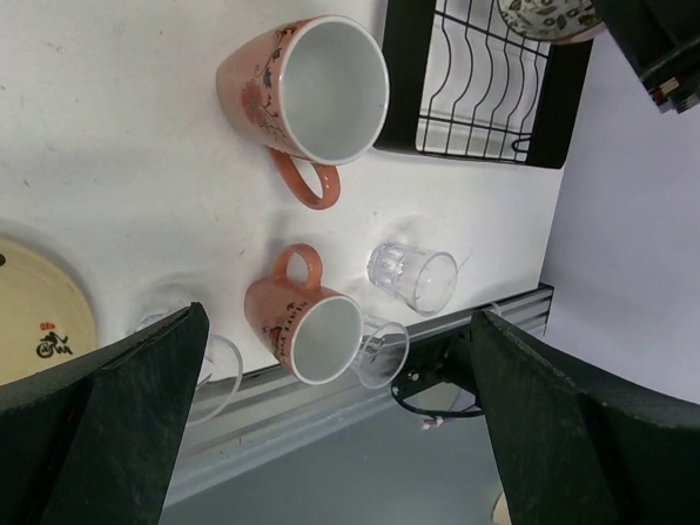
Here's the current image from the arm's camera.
Looking at this photo, what's the depth of pixel (x=221, y=216)?
A: 24.2 centimeters
B: 34.8 centimeters
Answer:
B
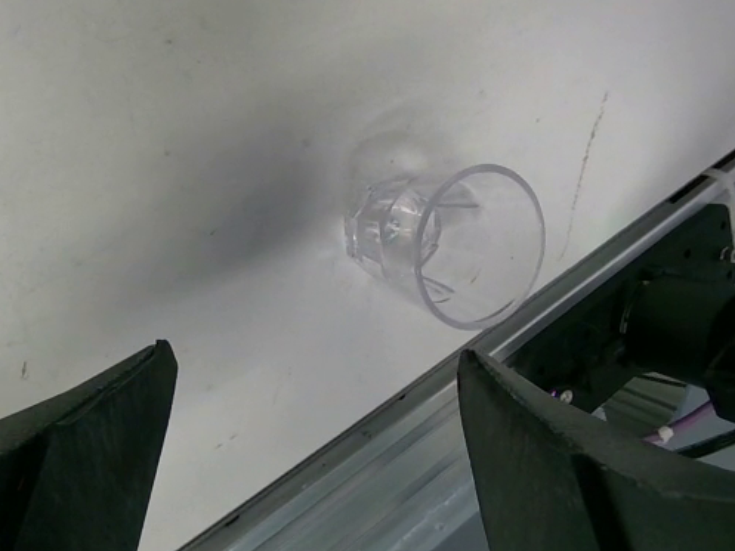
Looking at this photo, what's the depth of pixel (x=494, y=192)?
A: 7.6 centimeters
B: 4.4 centimeters
C: 22.4 centimeters
D: 13.0 centimeters
Answer:
C
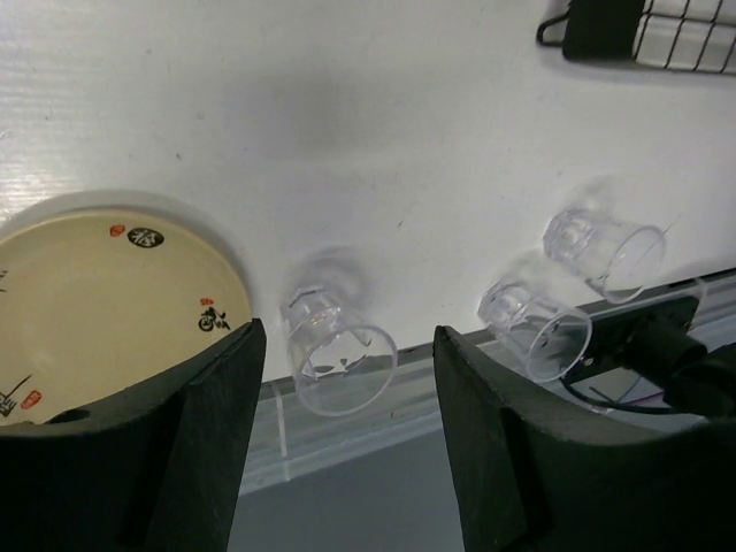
Looking at this photo, what's the depth of pixel (x=331, y=81)?
A: 25.8 centimeters
B: 13.0 centimeters
Answer:
A
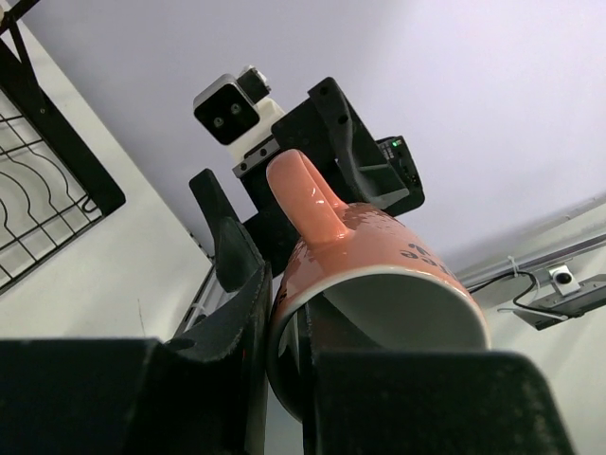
Looking at this photo, what's the depth of pixel (x=435, y=75)?
A: 44.5 centimeters
B: 31.0 centimeters
C: 21.6 centimeters
D: 63.9 centimeters
Answer:
D
